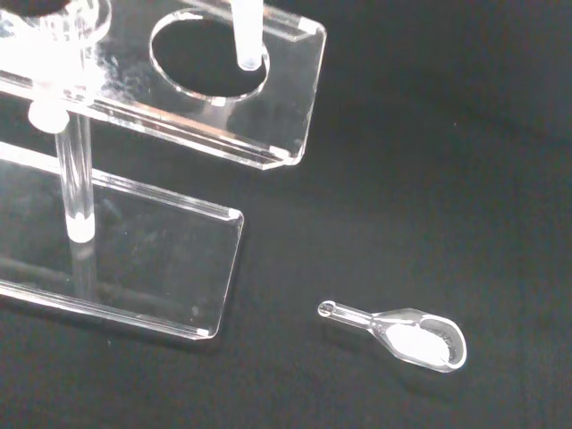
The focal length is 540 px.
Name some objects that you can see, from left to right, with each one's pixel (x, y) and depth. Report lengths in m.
clear acrylic rack: [75, 237]; 0.341 m
clear glass scoop: [412, 335]; 0.375 m

